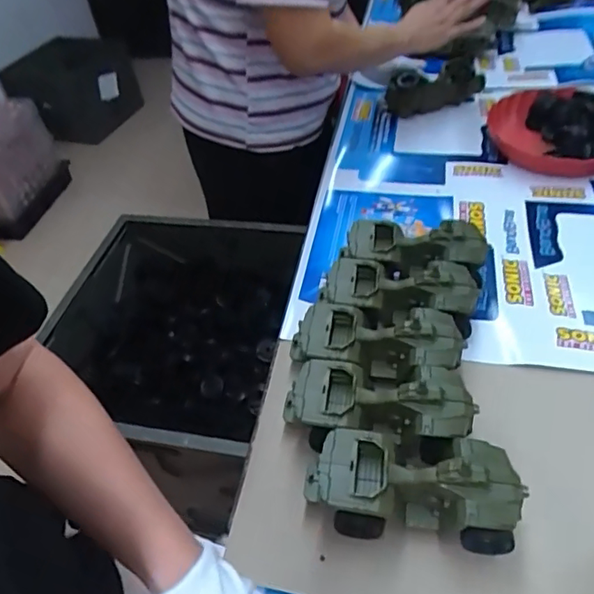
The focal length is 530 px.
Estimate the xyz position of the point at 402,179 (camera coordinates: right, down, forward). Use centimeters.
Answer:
(18.4, -20.4, 91.5)

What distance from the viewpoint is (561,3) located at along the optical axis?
4.639 ft

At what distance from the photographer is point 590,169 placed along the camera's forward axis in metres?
0.830

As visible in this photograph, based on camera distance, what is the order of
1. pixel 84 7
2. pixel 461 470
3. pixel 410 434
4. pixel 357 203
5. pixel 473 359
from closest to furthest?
pixel 461 470, pixel 410 434, pixel 473 359, pixel 357 203, pixel 84 7

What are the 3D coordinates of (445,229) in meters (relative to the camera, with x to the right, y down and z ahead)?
(0.190, -0.087, 0.673)

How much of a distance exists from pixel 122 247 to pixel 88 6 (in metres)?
2.064

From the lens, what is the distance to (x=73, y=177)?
2.212 meters

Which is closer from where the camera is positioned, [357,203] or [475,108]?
[357,203]

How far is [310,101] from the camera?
2.963ft

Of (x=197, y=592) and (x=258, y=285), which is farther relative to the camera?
(x=258, y=285)

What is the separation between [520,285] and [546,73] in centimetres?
65.0

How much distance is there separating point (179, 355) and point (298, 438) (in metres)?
0.432

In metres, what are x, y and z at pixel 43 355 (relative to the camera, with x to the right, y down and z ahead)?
(-0.181, 0.042, 0.374)

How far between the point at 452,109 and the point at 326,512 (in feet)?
2.612

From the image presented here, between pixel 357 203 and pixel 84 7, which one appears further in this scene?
pixel 84 7

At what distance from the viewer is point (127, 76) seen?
2227mm

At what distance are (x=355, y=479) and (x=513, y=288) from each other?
14.18 inches

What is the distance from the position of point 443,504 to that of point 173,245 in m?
0.693

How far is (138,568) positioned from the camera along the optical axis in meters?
0.322

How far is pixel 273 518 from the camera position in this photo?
52.3cm

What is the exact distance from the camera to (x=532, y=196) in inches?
32.20

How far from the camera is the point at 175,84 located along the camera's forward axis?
2.959ft

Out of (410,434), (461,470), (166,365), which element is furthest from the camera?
(166,365)
